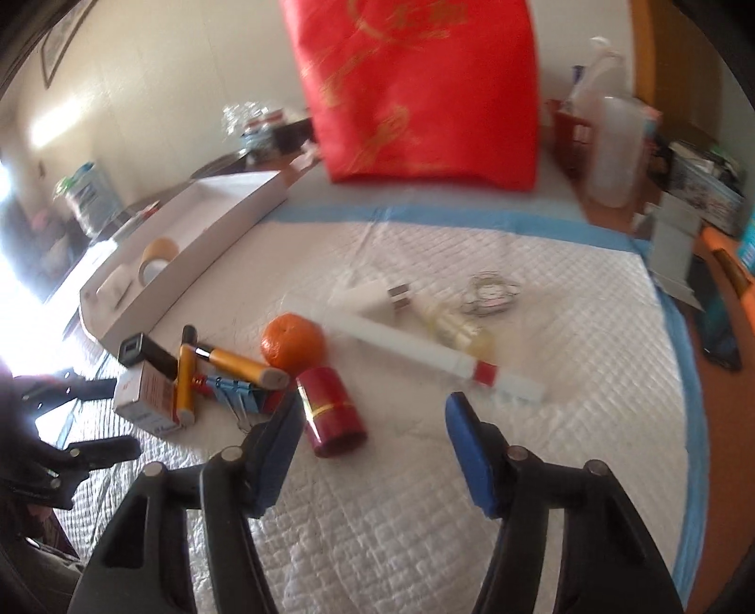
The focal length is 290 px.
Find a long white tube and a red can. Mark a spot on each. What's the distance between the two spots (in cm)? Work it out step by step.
Long white tube: pixel (424, 344), depth ~ 15.4 cm
Red can: pixel (330, 411), depth ~ 13.8 cm
Offset in the image plane ~ 5.8 cm
Depth offset = 15.4 - 13.8 = 1.6 cm
Total distance = sqrt(offset in the image plane**2 + depth offset**2) = sqrt(5.8**2 + 1.6**2) = 6.0 cm
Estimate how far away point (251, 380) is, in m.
0.15
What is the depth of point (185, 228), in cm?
38.1
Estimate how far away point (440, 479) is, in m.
0.13
